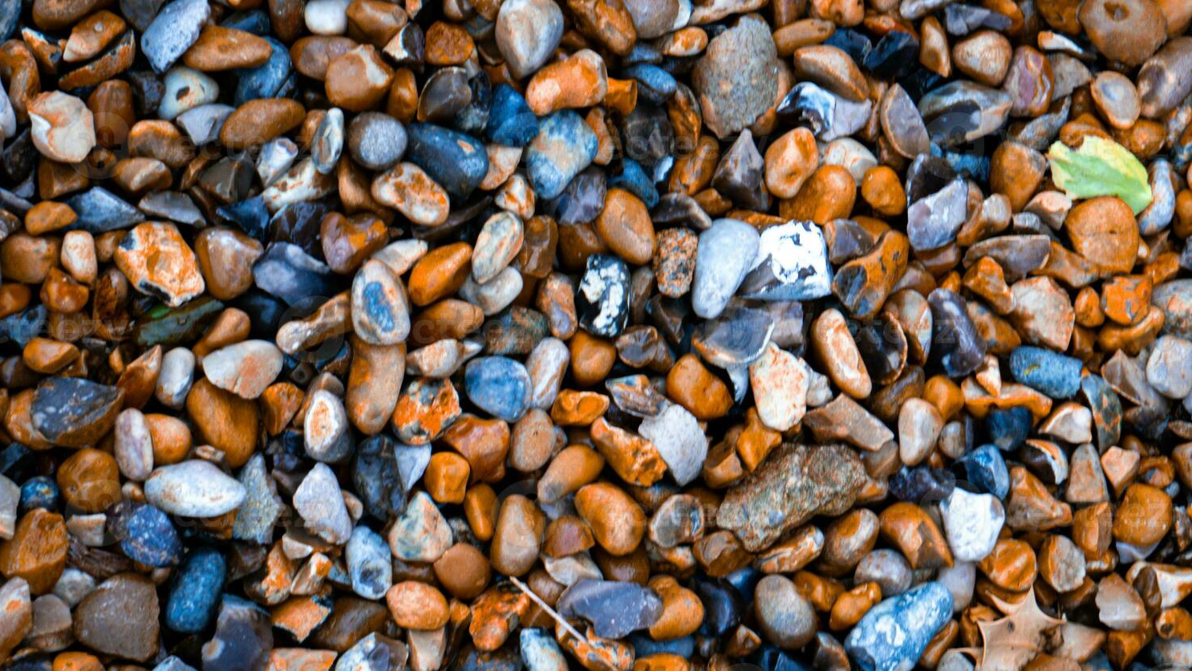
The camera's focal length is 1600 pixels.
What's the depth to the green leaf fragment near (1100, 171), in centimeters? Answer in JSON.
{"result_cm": 58.3}
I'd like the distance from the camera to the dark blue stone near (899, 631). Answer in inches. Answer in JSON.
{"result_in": 20.9}
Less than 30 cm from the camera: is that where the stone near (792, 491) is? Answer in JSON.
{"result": false}
